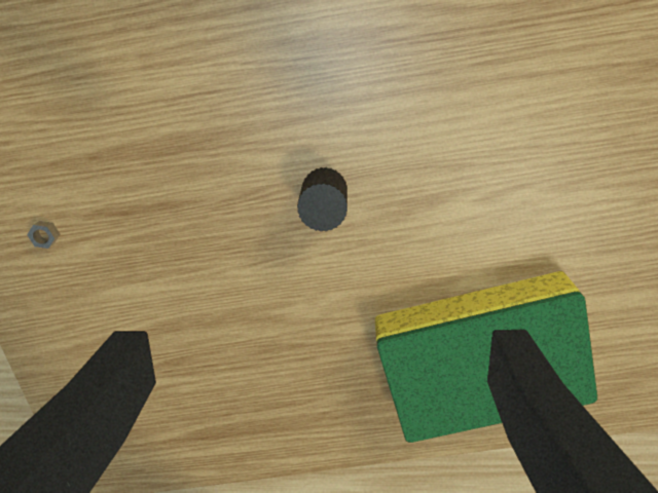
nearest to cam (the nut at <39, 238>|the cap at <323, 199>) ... The cap
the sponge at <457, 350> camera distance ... 30.0 cm
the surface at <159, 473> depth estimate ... 38.2 cm
